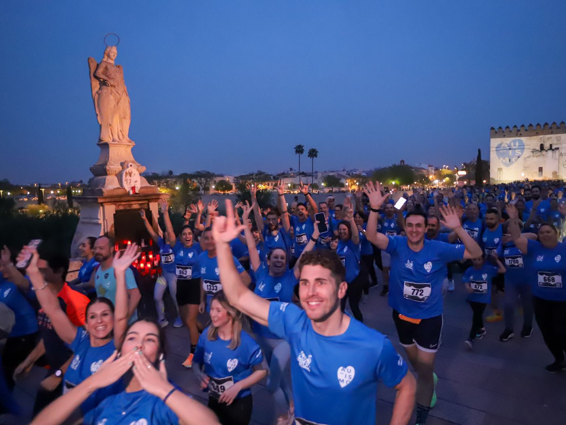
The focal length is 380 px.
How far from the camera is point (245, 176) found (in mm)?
72352

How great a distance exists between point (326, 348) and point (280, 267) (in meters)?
2.07

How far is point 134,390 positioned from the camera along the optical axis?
7.09 ft

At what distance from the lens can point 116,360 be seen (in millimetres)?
1988

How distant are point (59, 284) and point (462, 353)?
5.11 metres

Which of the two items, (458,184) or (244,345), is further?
(458,184)

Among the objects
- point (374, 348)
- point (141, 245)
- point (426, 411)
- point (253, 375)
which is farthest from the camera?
point (141, 245)

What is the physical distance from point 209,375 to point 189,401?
122 centimetres

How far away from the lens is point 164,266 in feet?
21.4

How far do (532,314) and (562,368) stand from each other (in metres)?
1.18

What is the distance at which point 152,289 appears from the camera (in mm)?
7169

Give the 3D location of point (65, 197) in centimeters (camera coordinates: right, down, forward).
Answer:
(-1776, -119, 3155)

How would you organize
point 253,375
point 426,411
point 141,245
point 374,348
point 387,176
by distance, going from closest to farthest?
1. point 374,348
2. point 253,375
3. point 426,411
4. point 141,245
5. point 387,176

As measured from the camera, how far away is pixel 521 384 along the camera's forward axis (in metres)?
4.36

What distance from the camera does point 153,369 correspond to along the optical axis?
1942 mm

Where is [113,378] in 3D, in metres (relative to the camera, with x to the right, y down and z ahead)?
(-0.84, 0.82, 1.91)

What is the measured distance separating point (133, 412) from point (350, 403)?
117cm

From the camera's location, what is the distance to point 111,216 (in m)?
7.57

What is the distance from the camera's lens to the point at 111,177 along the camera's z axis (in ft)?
25.9

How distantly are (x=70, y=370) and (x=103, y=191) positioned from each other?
5.35 meters

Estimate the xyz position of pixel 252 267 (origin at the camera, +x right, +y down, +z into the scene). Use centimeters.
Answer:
(-37, 67, 460)

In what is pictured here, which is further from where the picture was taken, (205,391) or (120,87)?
(120,87)

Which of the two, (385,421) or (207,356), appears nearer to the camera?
(207,356)
